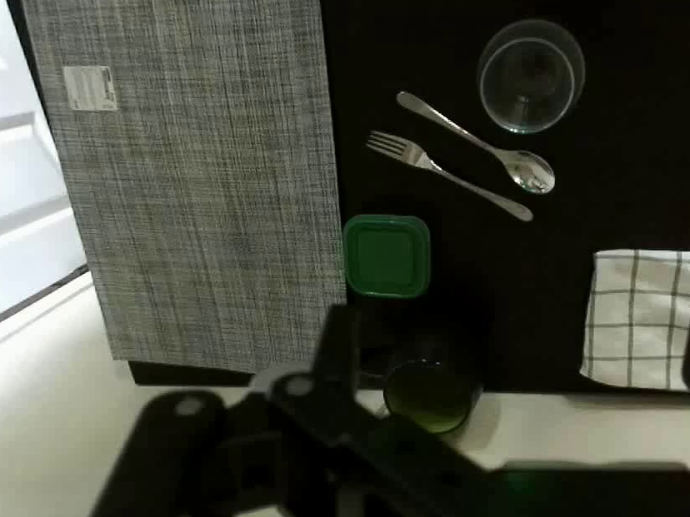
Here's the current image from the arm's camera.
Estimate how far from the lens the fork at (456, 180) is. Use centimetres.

60.4 cm

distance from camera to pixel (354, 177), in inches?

25.2 in

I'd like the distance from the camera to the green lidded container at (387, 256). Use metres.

0.626 m

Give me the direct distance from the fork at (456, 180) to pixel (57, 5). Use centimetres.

44.5 cm

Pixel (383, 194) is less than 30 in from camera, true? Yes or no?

yes

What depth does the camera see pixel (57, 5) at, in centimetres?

66.1 cm

